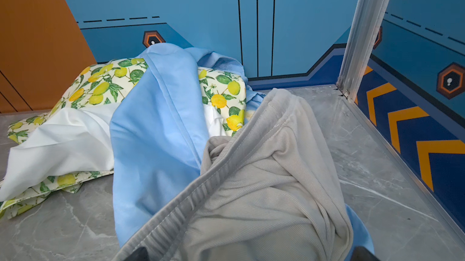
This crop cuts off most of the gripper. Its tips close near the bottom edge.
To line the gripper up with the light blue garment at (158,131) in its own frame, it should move 11.7 centimeters to the left and 2.3 centimeters down.
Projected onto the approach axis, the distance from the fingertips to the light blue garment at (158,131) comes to 18.3 centimeters.
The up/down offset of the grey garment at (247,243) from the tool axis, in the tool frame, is 4.6 centimeters down.
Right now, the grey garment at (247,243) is 6.3 centimeters from the gripper tips.
